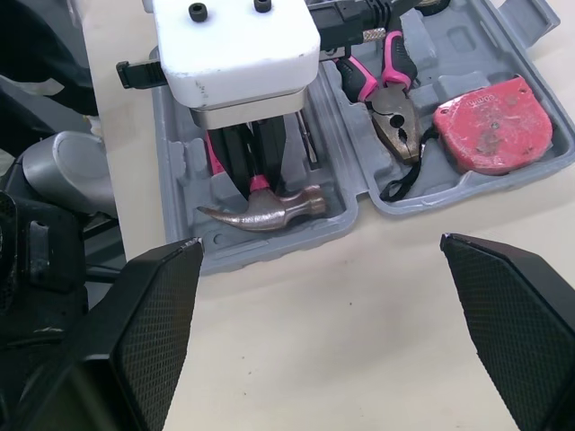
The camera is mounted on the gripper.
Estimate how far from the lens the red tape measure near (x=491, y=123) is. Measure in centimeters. It's roughly 21.1 centimeters from the lens.
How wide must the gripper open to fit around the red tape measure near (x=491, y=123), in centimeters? The red tape measure near (x=491, y=123): about 6.0 centimeters.
